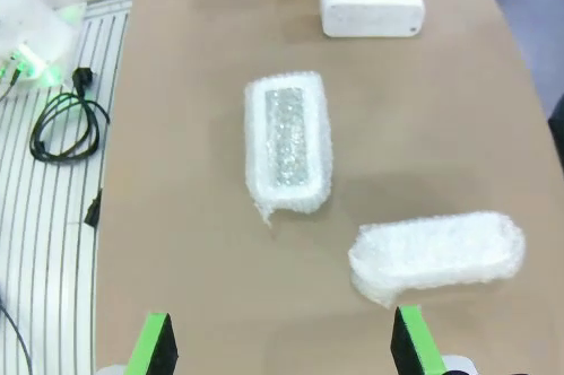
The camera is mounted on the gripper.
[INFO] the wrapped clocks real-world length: 14.7 cm
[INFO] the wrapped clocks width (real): 8.9 cm
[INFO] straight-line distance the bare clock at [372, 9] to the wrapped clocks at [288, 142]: 22.5 cm
